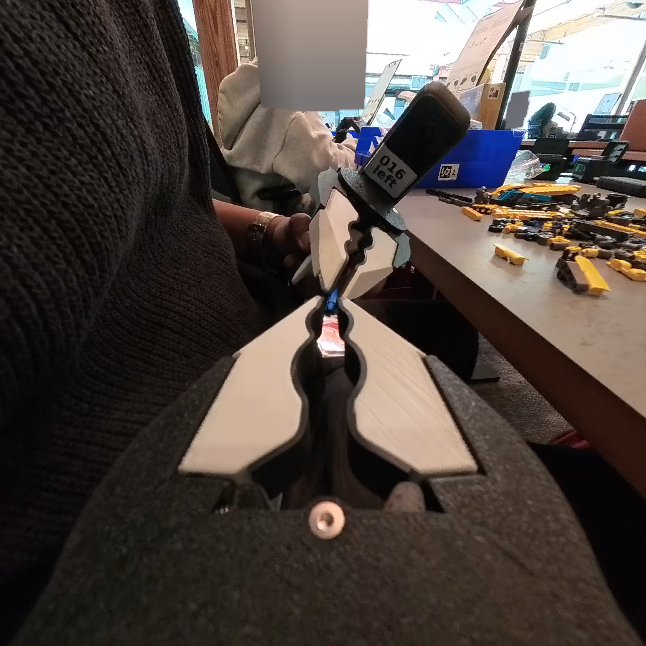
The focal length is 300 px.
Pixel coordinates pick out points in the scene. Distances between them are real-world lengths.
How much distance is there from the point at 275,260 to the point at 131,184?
0.555 ft

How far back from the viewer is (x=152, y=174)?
5.78 inches

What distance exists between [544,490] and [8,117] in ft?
0.547

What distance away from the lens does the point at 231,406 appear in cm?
7.9

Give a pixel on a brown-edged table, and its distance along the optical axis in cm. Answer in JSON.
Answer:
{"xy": [559, 359], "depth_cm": 16.1}

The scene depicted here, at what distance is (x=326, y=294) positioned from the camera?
16.0 centimetres

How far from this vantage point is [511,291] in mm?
222

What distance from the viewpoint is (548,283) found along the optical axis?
0.776 feet

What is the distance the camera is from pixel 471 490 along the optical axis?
59 millimetres

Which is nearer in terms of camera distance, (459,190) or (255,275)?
(255,275)

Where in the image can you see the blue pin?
(332, 300)

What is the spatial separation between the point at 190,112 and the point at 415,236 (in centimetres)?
23.8

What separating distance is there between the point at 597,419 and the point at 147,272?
24.1 centimetres

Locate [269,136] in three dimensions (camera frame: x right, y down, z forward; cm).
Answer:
(-17.0, -60.8, 101.2)

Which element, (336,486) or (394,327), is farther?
(394,327)

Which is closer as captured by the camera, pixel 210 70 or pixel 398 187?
pixel 398 187

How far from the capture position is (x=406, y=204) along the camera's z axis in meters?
0.480

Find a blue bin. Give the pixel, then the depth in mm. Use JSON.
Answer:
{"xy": [481, 160], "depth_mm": 598}

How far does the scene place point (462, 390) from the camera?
0.270 feet

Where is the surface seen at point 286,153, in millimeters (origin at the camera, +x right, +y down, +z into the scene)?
(-114, -553, 1011)

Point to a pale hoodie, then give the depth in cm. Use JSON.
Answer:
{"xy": [270, 140], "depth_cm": 101.4}
